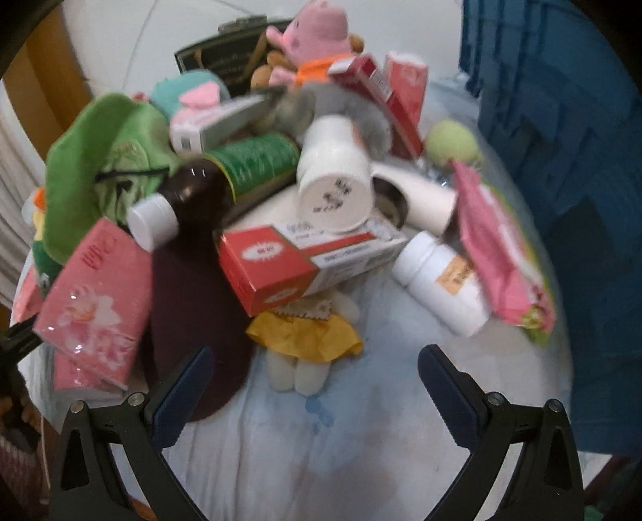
Find the depth of the point at <241, 262>. Report lengths in cm.
Estimated at 11.0 cm.
I want the one farther from the camera, the point at <516, 290> or the point at <480, 202>.
The point at <480, 202> is further.
What distance separates the point at <226, 178> from the camera in cm?
12.7 cm from the camera.
For this image, determine the depth of the point at <179, 449>. Report lengths in cm.
I'd estimate 11.0 cm.
